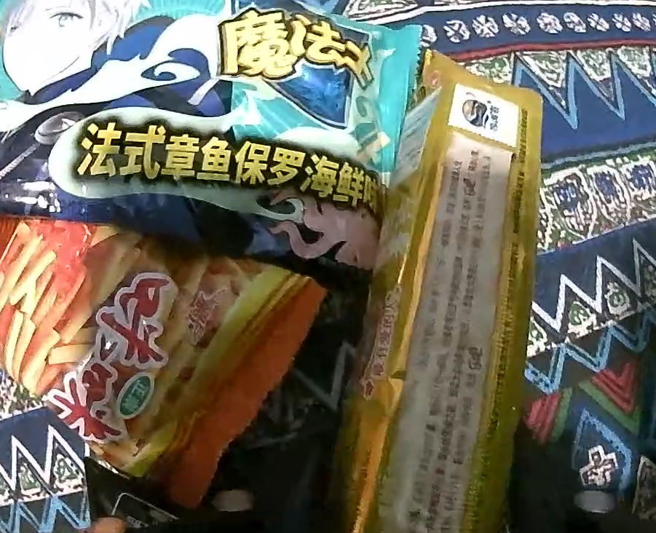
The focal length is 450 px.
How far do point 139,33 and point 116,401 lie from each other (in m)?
0.094

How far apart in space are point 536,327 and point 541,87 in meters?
0.091

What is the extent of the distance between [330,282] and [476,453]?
60mm

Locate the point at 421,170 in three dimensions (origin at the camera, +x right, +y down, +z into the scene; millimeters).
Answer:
(22, -23, 103)

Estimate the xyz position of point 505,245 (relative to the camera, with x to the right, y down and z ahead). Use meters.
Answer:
(0.039, -0.005, 0.094)

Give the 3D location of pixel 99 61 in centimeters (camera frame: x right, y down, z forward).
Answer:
(-6.2, -5.3, 9.7)

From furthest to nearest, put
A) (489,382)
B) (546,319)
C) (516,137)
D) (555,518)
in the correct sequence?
(546,319) → (516,137) → (489,382) → (555,518)

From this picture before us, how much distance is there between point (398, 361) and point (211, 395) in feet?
0.167

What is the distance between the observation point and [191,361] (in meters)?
0.102

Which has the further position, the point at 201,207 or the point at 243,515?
the point at 201,207

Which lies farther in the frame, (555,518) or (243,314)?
(243,314)

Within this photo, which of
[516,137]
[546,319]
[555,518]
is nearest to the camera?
[555,518]

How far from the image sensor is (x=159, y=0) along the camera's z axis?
104 millimetres

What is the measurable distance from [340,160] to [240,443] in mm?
85

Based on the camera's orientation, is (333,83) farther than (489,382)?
Yes

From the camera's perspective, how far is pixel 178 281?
0.340 feet

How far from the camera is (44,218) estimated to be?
92 millimetres

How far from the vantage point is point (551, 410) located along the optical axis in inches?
4.68

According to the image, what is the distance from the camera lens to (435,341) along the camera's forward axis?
3.36 inches

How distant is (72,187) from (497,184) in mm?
100

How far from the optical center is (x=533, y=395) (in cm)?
12.1

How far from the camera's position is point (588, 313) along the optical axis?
0.126 meters

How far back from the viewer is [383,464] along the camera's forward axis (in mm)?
77
